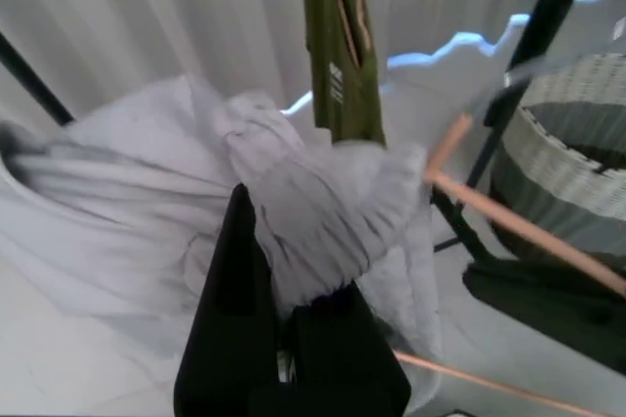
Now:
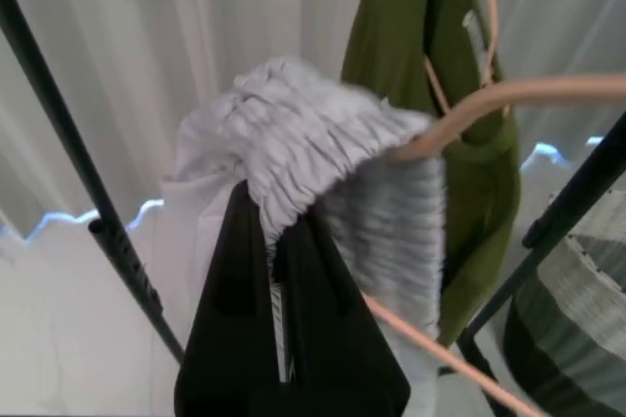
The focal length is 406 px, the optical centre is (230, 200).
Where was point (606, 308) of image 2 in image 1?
[558, 166]
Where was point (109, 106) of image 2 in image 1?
[92, 74]
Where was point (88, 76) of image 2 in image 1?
[65, 51]
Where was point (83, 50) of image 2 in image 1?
[54, 28]
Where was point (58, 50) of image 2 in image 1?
[32, 34]
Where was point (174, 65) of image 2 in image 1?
[141, 22]
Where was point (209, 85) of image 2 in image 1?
[178, 33]
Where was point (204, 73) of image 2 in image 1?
[171, 24]
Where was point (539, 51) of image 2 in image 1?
out of view
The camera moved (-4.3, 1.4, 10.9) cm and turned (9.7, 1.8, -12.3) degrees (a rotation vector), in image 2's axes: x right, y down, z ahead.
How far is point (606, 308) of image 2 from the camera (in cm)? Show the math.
In image 1: (558, 166)
Lens distortion: small
Without the rotation = (558, 166) rotated by (-9.7, -1.8, 12.3) degrees = (534, 303)
Shift in x = 534 - 606 = -72 px
Pixels from centre = 534 - 230 = 304 px
Depth = (focal length * move right - pixels from centre * move ahead) / shift = (406 * (-4.3) - 304 * 10.9) / (-72) = (-1745.8 - 3313.6) / (-72) = -5059.4 / (-72) = 70.3 cm
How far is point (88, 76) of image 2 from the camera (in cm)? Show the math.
In image 1: (65, 51)
Lens distortion: small
Without the rotation = (65, 51) rotated by (-9.7, -1.8, 12.3) degrees = (86, 92)
Shift in y = 92 - 76 = 16 px
Pixels from centre = 92 - 200 = -108 px
Depth = (focal length * move down - pixels from centre * move ahead) / shift = (406 * 1.4 - (-108) * 10.9) / 16 = (568.4 - (-1177.2)) / 16 = 1745.6 / 16 = 109.1 cm
